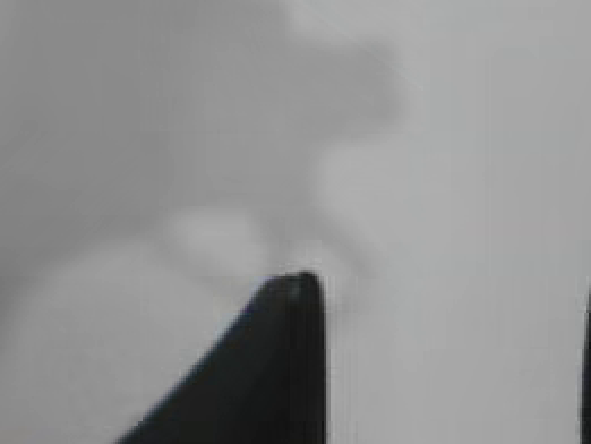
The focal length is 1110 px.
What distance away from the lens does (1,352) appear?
0.270 m

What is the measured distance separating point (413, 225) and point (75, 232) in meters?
0.080

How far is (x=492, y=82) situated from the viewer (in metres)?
0.279

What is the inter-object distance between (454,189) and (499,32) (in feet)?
0.139

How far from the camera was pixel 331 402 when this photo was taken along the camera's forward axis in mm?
273

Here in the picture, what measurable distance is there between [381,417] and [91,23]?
0.118 metres

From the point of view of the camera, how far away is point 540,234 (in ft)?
0.911

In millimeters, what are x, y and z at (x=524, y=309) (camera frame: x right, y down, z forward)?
(56, 22, 276)

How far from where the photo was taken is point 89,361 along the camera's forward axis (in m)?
0.271

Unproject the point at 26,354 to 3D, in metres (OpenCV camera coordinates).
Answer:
(-0.060, 0.029, 0.271)

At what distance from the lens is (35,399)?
27.0cm

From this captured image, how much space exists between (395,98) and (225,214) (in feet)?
0.165

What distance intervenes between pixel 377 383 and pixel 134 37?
102mm

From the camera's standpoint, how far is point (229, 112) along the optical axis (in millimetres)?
276

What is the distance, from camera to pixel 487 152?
27.8 cm

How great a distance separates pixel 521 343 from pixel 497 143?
0.162 ft

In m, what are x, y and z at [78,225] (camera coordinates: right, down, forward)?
(-0.050, 0.000, 0.272)

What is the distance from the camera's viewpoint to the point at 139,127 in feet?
0.900
